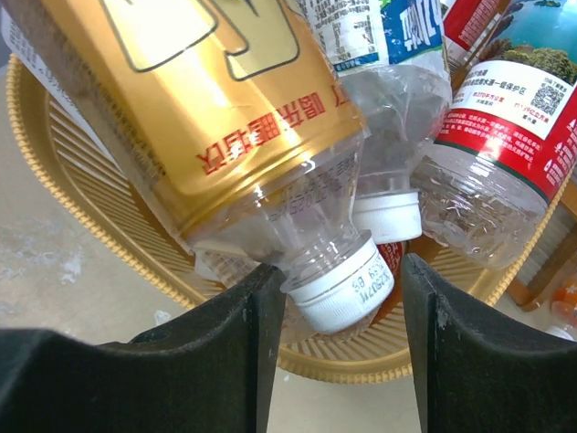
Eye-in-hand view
Would the red-labelled bottle at (x=538, y=96) need a longer hook than the gold-labelled bottle at (x=219, y=114) to pull it in to the camera?

Yes.

In a left-to-right scan of the image, is the red-labelled bottle at (x=538, y=96) met after or before the midpoint?

After.

Would pulling the gold-labelled bottle at (x=219, y=114) toward the red-labelled bottle at (x=538, y=96) mean dragging it to the right in the image?

Yes.

